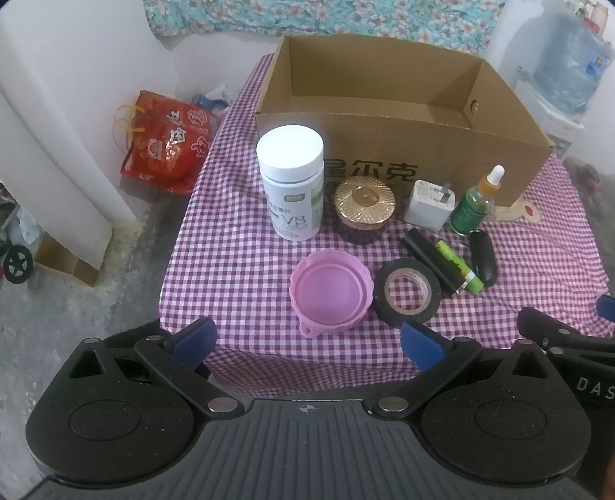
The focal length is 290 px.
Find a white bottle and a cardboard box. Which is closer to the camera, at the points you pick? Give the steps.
White bottle: pixel (289, 153), depth ≈ 18.6 cm
Cardboard box: pixel (398, 112), depth ≈ 37.1 cm
Comparison: 18.6 < 37.1
Closer to the camera: white bottle
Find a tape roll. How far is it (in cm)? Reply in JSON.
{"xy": [406, 268], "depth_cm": 25.7}
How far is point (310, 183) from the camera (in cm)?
20.1
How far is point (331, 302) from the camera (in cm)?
24.0
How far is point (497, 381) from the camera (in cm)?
6.1
